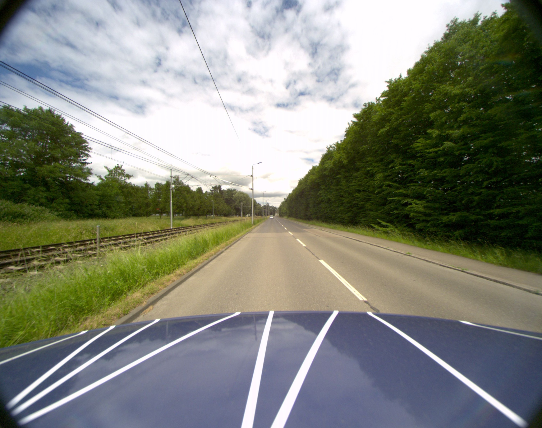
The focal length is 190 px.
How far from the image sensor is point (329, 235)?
52.0ft

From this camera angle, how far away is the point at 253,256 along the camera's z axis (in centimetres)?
788

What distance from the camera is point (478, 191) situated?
8.45m

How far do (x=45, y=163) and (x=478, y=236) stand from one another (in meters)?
47.0

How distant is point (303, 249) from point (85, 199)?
36.3 m

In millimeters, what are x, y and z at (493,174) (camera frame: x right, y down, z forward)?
(9403, -1768, 8085)

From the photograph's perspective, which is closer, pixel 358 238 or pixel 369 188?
pixel 358 238

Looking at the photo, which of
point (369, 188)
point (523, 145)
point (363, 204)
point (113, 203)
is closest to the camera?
point (523, 145)

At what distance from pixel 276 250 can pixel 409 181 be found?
11106 millimetres

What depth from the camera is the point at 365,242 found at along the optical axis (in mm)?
11198

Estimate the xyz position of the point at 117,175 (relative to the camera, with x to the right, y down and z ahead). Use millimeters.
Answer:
(-36542, -9639, 45035)

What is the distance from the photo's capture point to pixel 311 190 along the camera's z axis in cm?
4065

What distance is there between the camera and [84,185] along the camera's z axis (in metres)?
29.6

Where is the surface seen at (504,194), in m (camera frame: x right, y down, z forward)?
(9.90, -0.91, 8.10)

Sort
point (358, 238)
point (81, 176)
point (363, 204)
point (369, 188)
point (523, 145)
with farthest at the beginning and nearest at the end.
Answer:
point (81, 176) > point (363, 204) > point (369, 188) > point (358, 238) > point (523, 145)

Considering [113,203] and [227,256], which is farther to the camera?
[113,203]

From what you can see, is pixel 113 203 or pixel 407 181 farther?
pixel 113 203

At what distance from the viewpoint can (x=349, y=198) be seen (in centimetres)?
2403

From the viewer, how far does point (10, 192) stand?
25.0 meters

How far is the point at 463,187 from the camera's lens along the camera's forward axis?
930 cm

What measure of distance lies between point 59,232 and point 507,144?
87.9ft

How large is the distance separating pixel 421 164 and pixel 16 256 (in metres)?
21.9

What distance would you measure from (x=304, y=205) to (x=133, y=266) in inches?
1877
